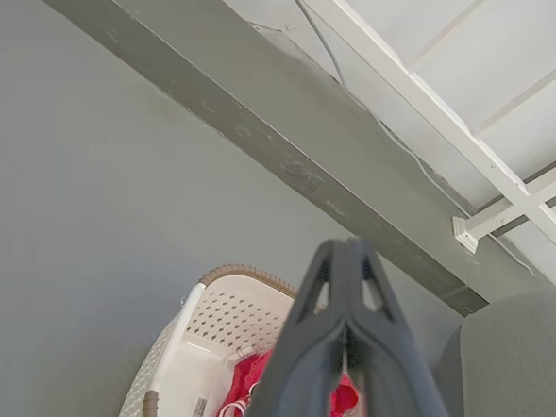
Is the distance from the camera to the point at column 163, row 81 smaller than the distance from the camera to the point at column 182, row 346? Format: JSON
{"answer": false}

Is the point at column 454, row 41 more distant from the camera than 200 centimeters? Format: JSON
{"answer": false}

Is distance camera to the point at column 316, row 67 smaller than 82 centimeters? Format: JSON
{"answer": false}

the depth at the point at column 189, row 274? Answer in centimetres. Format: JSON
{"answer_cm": 63.4}

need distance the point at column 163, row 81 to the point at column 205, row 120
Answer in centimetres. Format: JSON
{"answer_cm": 8.8}

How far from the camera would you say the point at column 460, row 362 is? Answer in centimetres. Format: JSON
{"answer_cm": 72.5}

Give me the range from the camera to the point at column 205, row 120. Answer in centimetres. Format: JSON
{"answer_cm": 81.1}

